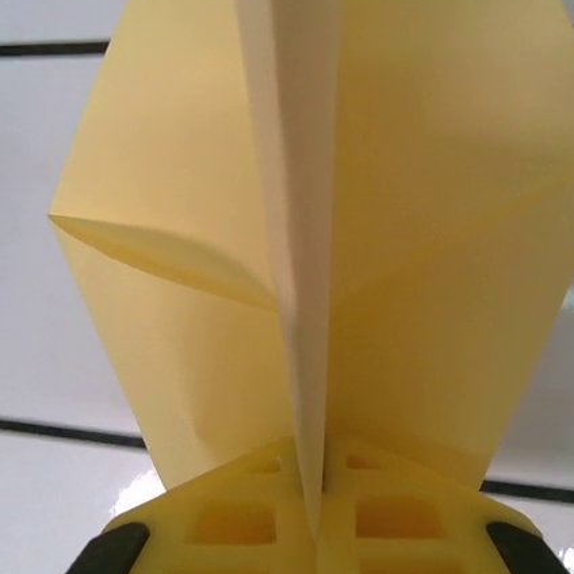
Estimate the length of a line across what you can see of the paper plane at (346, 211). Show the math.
Physical size ≈ 9.1 cm
Edge pixels: (83, 113), (563, 293)
Size in pixels = √((563 - 83)² + (293 - 113)²) = 513 px
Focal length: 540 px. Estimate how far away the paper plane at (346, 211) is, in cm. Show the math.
Distance from the camera = focal length × physical size / size in pixels = 540 × 9.1 / 513 = 9.6 cm
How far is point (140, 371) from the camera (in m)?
0.096
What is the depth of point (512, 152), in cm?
8.9
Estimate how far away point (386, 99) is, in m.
0.088
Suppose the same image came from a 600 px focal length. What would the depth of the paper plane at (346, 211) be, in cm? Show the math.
Distance from the camera = focal length × physical size / size in pixels = 600 × 9.1 / 513 = 10.6 cm
